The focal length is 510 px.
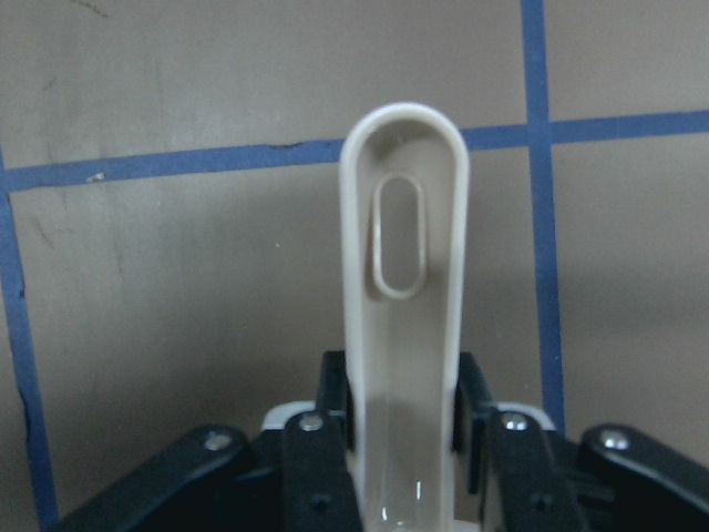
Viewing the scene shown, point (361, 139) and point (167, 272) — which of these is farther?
point (167, 272)

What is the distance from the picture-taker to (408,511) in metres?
0.161

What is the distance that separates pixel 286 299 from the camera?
231 mm

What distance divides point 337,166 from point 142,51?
0.322ft

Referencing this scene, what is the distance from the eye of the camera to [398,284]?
22.4 cm

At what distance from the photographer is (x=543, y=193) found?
0.751 ft

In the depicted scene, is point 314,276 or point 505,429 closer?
point 505,429

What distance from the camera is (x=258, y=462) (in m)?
0.105

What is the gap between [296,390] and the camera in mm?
234

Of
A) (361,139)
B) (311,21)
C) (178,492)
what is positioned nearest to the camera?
(178,492)

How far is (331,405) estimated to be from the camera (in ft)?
0.393

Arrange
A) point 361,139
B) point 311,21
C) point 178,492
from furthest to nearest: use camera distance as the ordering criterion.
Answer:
point 311,21
point 361,139
point 178,492

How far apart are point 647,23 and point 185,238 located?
0.225 metres

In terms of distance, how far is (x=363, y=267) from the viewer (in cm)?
14.4

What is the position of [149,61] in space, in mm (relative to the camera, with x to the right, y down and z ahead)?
(-92, -89, 223)

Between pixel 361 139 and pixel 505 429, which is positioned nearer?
pixel 505 429

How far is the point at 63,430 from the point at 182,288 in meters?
0.087

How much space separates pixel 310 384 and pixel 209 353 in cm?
4.8

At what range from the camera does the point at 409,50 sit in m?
0.224

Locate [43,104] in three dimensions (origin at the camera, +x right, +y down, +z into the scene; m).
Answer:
(-0.138, -0.070, 0.224)

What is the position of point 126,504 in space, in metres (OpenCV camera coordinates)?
(-0.038, 0.039, 0.083)

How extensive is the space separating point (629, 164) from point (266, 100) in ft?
0.538
